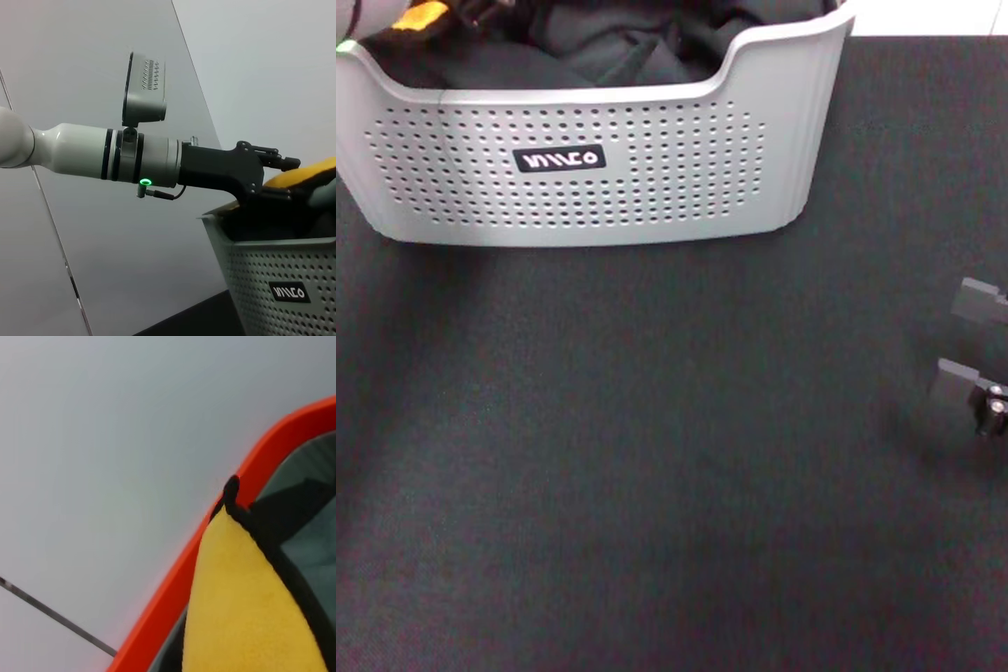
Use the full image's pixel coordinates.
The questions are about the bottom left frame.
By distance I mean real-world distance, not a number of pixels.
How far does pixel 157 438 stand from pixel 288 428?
10.7 cm

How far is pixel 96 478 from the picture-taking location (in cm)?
32.6

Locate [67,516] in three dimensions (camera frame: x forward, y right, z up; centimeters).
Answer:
(31.4, -6.5, -0.8)

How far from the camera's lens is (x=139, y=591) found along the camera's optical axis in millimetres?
339

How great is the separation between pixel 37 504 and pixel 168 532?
0.10 meters

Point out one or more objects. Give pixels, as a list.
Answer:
- towel (253, 628)

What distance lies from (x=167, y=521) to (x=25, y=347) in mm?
149

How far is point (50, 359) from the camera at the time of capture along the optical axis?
12.33 inches

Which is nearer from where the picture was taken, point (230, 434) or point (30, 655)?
point (30, 655)

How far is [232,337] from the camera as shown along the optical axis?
0.37 metres

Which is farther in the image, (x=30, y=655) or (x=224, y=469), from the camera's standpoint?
(x=224, y=469)

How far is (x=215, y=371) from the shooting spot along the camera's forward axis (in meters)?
0.36

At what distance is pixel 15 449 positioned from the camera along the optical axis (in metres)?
0.30

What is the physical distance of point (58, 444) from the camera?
0.32 m

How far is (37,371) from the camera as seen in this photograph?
310 mm

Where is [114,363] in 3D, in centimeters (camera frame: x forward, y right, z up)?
(33.1, -3.6, 9.6)

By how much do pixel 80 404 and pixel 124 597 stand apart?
13.4 cm
